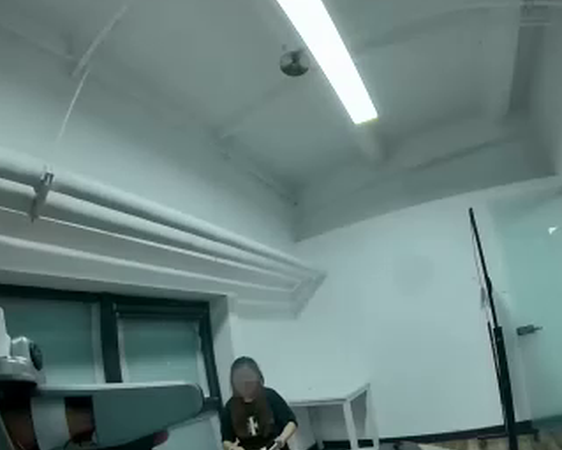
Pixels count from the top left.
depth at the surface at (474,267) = 205 centimeters
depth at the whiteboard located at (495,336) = 78 centimeters
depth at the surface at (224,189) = 289 centimeters
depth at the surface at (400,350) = 224 centimeters
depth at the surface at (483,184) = 232 centimeters
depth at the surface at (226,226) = 273 centimeters
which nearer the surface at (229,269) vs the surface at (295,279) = the surface at (229,269)
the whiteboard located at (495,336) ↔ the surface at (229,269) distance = 227 centimeters
